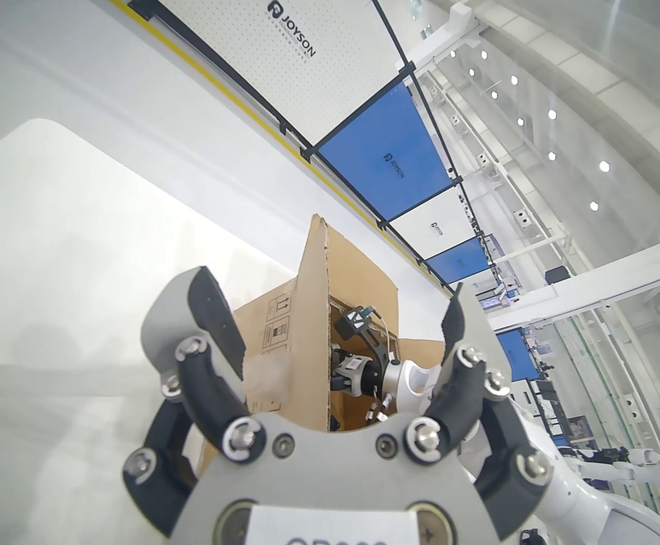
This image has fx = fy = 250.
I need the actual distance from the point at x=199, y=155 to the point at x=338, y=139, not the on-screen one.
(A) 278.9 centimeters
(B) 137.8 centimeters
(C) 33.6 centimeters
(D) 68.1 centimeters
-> B
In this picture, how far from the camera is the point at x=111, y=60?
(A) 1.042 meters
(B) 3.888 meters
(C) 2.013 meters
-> A
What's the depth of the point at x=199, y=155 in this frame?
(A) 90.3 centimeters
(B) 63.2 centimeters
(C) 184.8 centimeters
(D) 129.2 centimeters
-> D
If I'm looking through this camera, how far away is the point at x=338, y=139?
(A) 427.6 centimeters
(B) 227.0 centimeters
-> B
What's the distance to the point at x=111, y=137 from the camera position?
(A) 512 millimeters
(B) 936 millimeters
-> B
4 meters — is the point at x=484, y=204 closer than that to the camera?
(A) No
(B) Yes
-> A
